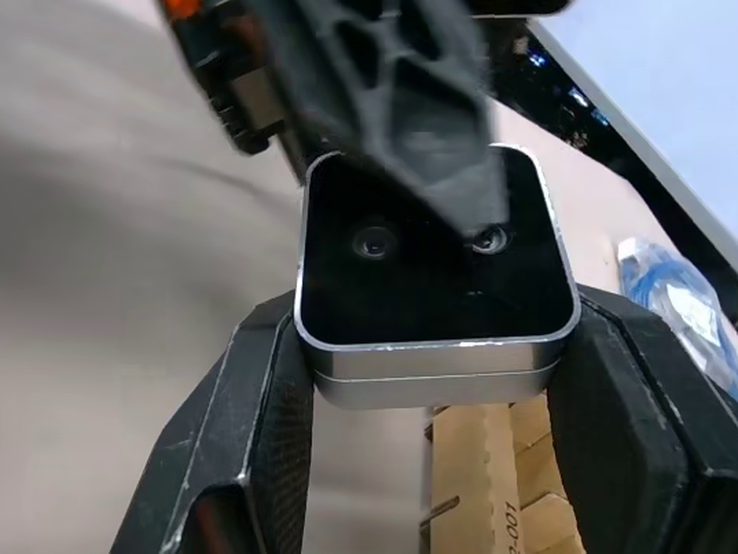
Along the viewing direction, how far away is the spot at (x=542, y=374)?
8.5cm
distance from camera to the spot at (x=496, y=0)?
13.6cm
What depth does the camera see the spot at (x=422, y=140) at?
8.2cm
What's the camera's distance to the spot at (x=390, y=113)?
8.1cm
